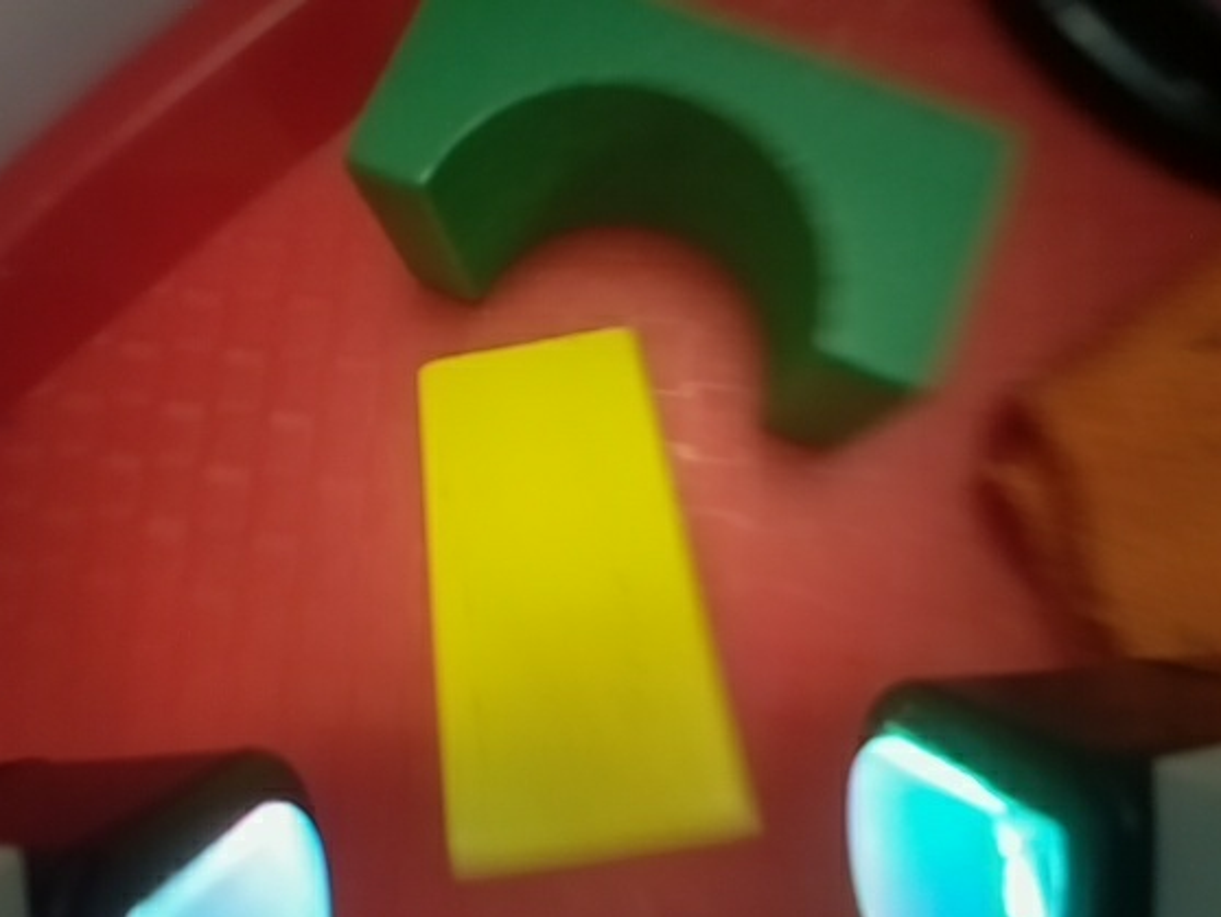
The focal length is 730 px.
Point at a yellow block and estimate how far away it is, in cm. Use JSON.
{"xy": [570, 598], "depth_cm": 7.6}
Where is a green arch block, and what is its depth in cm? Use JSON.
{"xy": [696, 176], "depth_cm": 7.9}
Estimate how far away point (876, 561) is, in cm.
8.9
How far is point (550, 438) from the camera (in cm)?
8.0
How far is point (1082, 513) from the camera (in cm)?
8.0
